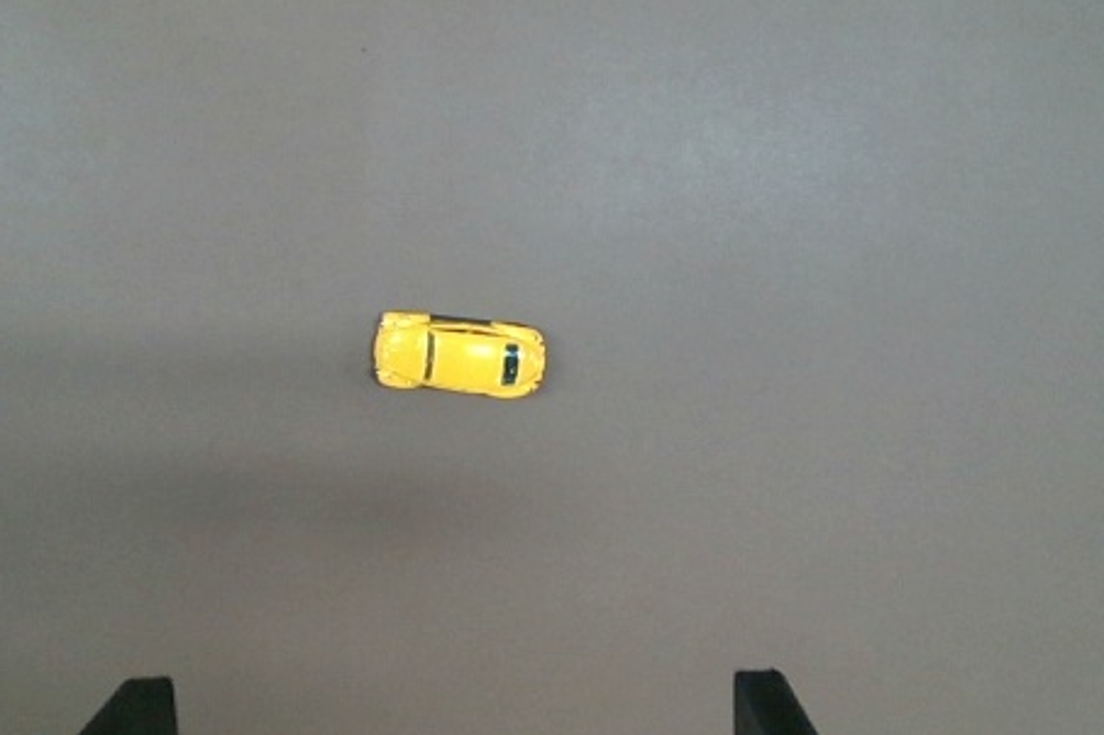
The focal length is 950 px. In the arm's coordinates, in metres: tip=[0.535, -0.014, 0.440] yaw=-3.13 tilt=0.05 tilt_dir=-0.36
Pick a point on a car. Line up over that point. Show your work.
Car: at (484, 357)
Where the gripper would land: (527, 374)
Offset right in the picture ~ -0.025 m
Offset up in the picture ~ 0.012 m
Picture right, in the arm's axes = (cos(yaw), sin(yaw)) = (cos(-3.13), sin(-3.13)) = (-1.000, -0.012)
Picture up, in the arm's axes = (-sin(yaw), cos(yaw)) = (0.012, -1.000)
Move = offset right * picture right + offset up * picture up = -0.025 * (-1.000, -0.012) + 0.012 * (0.012, -1.000) = (0.025, -0.012) m
Goal = tip + move = (0.535, -0.014) + (0.025, -0.012) = (0.560, -0.026) m
Distance to move = sqrt(0.025**2 + (-0.012)**2) = 0.028 m
Lined up before the move (within 0.02 m)? 0.028 >= 0.02, so no
